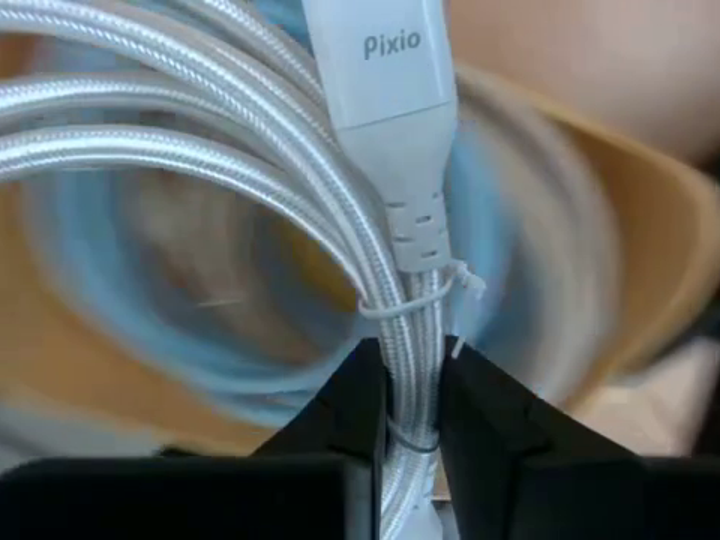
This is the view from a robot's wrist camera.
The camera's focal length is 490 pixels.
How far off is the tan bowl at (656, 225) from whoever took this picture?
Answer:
about 0.137 m
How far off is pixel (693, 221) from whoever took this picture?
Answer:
about 0.129 m
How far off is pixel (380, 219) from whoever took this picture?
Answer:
about 0.092 m
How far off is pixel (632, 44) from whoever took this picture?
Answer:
about 0.157 m
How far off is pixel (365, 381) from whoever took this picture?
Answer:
about 0.080 m
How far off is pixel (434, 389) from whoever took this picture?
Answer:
about 0.095 m
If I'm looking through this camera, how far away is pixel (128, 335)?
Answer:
about 0.146 m
